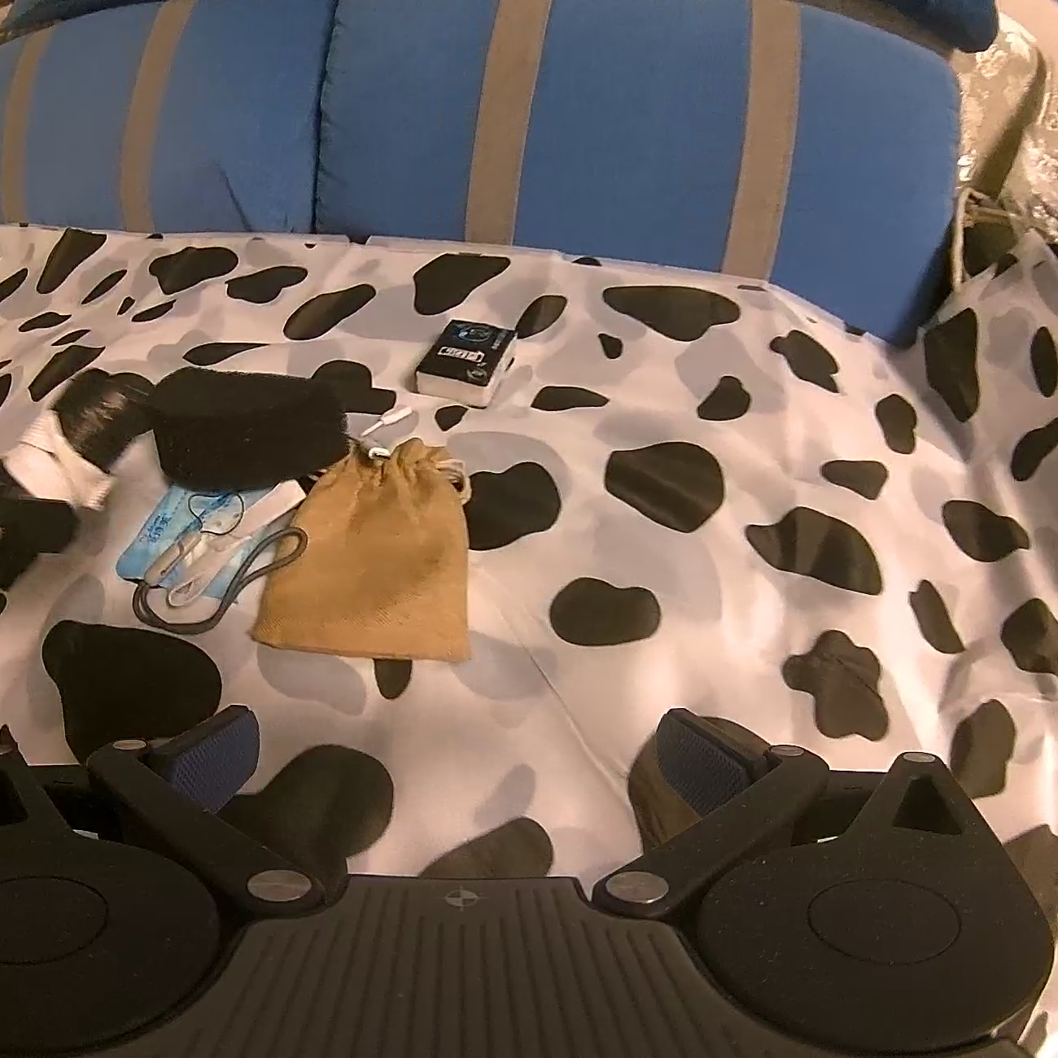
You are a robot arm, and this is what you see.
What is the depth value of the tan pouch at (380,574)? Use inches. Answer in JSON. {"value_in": 11.1}
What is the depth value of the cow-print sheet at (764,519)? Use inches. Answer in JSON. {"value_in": 12.1}
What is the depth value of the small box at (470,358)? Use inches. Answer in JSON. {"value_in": 15.2}
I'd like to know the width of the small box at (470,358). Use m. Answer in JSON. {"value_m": 0.054}
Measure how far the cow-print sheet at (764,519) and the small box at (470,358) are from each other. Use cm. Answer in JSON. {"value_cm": 21.1}
